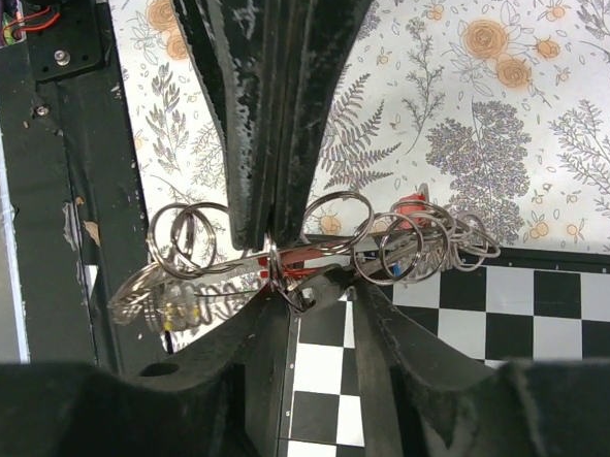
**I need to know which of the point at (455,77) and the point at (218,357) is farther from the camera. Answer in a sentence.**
The point at (455,77) is the more distant one.

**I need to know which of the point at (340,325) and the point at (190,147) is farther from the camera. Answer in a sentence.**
The point at (190,147) is the more distant one.

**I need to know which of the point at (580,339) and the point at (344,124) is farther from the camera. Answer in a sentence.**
The point at (344,124) is the more distant one.

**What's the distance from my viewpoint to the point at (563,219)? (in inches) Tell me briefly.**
Roughly 14.2 inches from the viewpoint.

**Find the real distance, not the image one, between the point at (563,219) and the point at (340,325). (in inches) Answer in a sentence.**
I'd say 8.1 inches.

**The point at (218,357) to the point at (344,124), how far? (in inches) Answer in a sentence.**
I get 13.4 inches.

